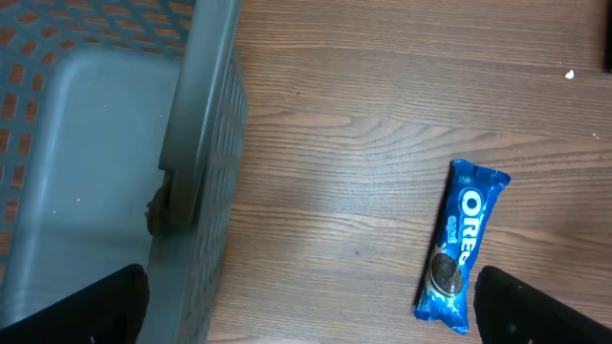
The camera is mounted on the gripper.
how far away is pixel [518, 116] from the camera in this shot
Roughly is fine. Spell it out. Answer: Four hundred millimetres
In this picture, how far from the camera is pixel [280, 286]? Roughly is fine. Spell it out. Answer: Three hundred eighty-five millimetres
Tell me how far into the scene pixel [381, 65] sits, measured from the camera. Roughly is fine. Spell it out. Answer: Three hundred ninety-six millimetres
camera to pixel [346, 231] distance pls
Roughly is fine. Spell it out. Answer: Three hundred eighty-nine millimetres
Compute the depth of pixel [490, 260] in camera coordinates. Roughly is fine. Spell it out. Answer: Three hundred ninety-four millimetres
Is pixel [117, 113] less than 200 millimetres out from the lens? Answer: No
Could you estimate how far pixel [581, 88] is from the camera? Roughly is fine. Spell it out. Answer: Four hundred three millimetres
